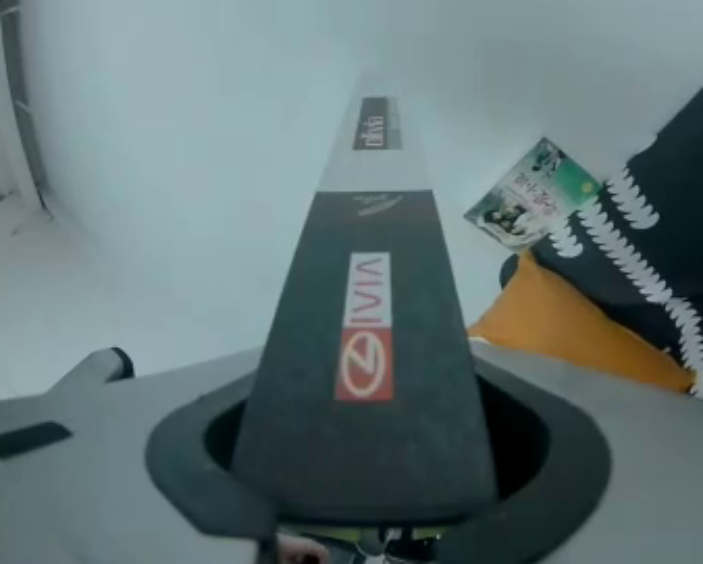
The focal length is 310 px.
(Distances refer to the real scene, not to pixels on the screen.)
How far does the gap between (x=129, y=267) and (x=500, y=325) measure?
193.5 cm

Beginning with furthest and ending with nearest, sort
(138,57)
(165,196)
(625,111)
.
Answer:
(165,196) > (138,57) > (625,111)

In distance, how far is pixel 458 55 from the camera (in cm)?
38.4

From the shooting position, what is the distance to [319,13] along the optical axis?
410 millimetres

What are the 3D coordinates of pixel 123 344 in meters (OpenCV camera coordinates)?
(-1.359, 0.443, 1.760)

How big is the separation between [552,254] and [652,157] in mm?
246

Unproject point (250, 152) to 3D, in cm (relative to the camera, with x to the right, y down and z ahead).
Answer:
(-25.2, -30.2, 70.5)

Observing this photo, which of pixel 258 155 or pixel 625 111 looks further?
pixel 258 155

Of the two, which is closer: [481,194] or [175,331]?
[481,194]

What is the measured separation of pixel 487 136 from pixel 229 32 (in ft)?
1.852

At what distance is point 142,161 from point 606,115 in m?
1.278

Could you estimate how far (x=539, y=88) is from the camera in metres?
0.371

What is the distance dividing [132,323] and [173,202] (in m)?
1.232

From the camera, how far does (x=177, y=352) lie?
1863 mm

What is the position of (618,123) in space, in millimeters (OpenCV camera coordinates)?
(429, -224, 354)

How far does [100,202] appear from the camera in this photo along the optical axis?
4.359 feet

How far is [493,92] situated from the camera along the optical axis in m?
0.406

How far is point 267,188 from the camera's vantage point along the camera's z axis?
0.767m

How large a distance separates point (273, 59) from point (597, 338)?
787 mm

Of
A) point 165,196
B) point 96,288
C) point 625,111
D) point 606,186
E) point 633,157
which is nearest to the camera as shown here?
point 625,111

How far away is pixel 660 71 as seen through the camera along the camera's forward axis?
0.268 meters

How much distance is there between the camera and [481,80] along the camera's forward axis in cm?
39.9
